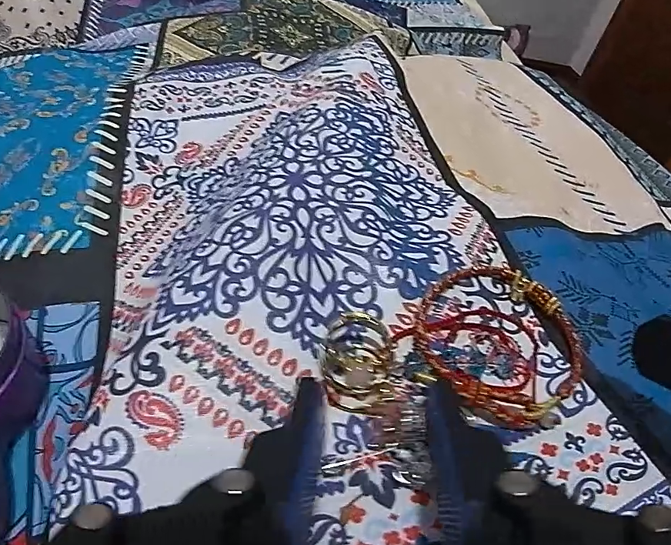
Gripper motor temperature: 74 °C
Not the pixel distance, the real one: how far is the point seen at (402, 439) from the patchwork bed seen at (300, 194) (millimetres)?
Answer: 95mm
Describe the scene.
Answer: A patchwork-patterned cloth in blue, white, cream and red covers the surface, with printed stitch marks along some of the patches. Red and gold bracelets and a group of gold-colored rings lie on it near the dark gripper fingers. A purple object is partly visible at the left edge.
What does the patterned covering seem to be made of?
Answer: It seems to be made of printed fabric.
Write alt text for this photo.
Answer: A robot gripper reaches over a colorful patchwork-print cloth with bracelets and gold-colored rings lying on it.
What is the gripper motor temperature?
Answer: 74 °C
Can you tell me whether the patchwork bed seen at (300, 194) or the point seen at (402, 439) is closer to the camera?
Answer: the point seen at (402, 439)
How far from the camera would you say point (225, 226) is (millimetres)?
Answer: 162mm
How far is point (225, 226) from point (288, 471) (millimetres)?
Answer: 98mm
